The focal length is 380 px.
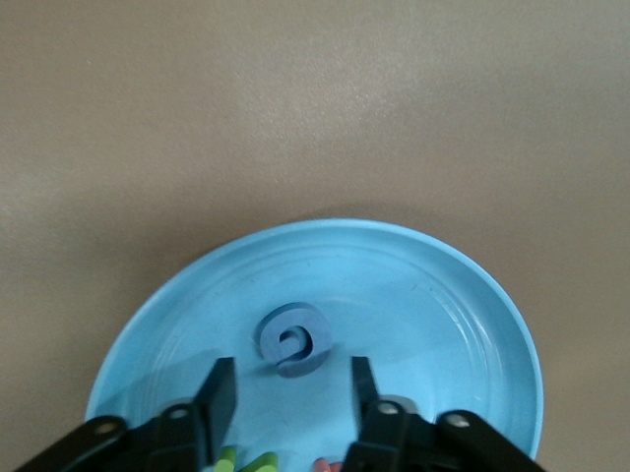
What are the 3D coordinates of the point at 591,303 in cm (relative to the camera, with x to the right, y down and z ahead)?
(14.3, 3.4, 19.7)

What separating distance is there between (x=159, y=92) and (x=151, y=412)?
13.6 centimetres

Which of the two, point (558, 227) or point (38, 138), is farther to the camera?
point (558, 227)

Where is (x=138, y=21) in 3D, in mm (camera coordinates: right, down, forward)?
(-69, -84, 146)

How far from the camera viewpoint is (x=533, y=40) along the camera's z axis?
16.8cm

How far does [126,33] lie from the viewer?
0.481 feet

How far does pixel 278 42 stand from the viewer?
0.507 feet

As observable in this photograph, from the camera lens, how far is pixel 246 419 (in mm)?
177

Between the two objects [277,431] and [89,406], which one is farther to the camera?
[277,431]

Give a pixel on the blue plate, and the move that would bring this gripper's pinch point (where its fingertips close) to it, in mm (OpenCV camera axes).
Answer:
(443, 285), offset (67, -38, 6)

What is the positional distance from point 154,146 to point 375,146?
93 mm

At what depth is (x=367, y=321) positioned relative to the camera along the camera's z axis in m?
0.177

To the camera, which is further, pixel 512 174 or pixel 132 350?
pixel 512 174

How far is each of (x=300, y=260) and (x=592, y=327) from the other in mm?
162

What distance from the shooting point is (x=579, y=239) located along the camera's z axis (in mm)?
190

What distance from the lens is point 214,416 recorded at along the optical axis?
4.93 inches

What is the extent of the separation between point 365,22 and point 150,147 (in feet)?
0.339

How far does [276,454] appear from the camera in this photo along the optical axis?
0.599 ft
